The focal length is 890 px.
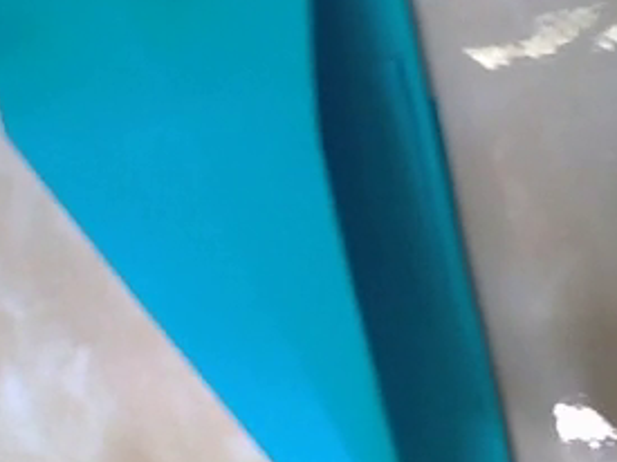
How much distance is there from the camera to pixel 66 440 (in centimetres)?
18.6

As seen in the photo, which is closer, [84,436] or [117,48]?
[117,48]

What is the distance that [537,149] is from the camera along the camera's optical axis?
0.311 feet

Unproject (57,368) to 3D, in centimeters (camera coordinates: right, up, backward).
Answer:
(-4.9, -2.7, -18.0)

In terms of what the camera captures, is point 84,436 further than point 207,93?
Yes

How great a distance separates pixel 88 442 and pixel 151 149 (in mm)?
71

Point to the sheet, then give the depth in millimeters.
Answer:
[218,70], 122 millimeters

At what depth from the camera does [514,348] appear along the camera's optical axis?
10.4cm

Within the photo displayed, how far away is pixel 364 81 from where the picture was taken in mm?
106

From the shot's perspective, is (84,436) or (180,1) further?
(84,436)

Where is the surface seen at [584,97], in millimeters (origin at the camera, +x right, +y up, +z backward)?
(29, 14, -89)

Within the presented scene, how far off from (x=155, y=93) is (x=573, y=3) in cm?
6.7

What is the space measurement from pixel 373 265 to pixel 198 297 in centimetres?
3.8

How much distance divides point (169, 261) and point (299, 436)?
0.034 metres

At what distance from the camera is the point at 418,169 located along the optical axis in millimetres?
104

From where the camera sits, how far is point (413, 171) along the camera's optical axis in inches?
4.12

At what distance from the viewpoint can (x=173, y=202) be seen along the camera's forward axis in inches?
5.43

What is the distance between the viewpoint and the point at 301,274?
0.404ft
